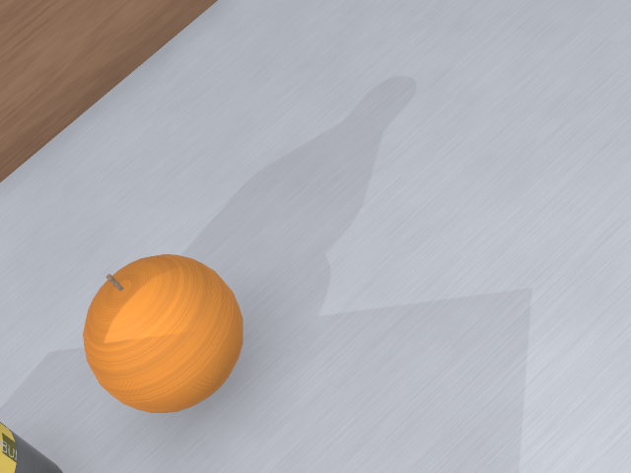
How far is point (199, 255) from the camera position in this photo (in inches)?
21.40

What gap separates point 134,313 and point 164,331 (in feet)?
0.05

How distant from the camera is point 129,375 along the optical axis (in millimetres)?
418

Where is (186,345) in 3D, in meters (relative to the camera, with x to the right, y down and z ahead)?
(-0.059, 0.050, 0.417)

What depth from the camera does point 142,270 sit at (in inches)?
17.12

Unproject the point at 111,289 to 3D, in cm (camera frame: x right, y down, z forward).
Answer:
(-9.7, 2.5, 43.4)

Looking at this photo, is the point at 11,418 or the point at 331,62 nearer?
the point at 11,418

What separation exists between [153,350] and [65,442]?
114 mm

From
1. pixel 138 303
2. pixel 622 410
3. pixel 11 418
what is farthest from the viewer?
pixel 11 418

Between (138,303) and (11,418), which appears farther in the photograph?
(11,418)

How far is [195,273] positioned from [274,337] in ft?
0.19

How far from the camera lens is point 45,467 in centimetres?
45.8

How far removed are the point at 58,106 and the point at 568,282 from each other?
0.48m

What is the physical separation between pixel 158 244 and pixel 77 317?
6.6 cm

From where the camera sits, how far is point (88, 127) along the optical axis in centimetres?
72.6

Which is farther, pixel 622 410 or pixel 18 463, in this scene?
pixel 18 463

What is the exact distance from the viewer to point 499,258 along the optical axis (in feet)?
1.41

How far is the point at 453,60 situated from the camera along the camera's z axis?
0.55 metres

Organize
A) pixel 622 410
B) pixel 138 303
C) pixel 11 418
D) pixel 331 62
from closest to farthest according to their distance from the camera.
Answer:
pixel 622 410 < pixel 138 303 < pixel 11 418 < pixel 331 62

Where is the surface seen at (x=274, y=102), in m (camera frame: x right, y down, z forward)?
(-0.028, -0.090, 0.617)

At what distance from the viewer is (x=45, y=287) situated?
60.1 centimetres

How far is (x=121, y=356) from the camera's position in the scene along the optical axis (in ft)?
1.37

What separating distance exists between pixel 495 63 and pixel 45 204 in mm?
346
